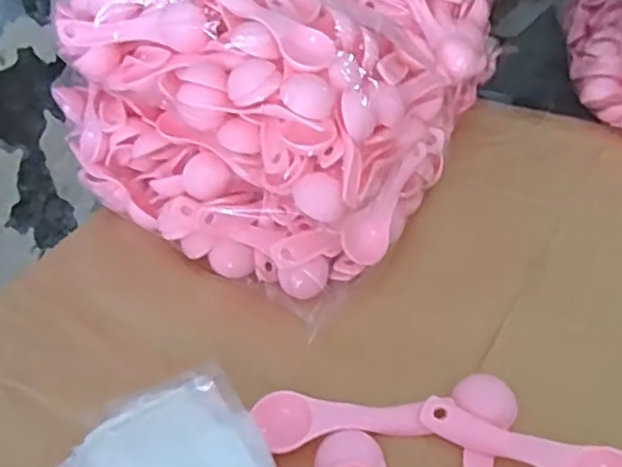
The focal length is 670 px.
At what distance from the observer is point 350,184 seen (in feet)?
1.397

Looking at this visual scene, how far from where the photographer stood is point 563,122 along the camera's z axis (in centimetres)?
61.9

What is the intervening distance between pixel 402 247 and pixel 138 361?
19.5 cm

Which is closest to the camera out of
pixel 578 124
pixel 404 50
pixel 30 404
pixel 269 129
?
pixel 30 404

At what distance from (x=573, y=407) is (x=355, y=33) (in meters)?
0.279

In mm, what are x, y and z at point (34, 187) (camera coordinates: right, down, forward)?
(-446, -74, 1078)

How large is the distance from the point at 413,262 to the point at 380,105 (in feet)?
0.364

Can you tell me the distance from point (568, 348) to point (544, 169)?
0.197m

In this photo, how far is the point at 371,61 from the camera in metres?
0.458

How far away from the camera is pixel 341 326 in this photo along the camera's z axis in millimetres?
431

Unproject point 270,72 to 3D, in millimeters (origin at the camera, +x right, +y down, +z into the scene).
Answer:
(-27, -107, 438)

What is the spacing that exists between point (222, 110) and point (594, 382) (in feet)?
0.953

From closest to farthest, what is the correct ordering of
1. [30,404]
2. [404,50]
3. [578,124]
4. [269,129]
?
[30,404] → [269,129] → [404,50] → [578,124]

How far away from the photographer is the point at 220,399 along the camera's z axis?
0.377 meters

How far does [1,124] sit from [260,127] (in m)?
0.697

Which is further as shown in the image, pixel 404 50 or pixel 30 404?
pixel 404 50

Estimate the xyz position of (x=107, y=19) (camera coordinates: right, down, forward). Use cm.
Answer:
(-14.5, -15.2, 47.0)

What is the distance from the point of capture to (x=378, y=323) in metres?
0.430

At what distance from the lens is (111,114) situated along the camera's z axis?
52.4cm

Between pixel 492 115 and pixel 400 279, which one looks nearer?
pixel 400 279

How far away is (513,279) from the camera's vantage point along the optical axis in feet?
1.474

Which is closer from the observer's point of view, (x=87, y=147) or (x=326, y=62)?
(x=326, y=62)

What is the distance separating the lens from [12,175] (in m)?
1.037
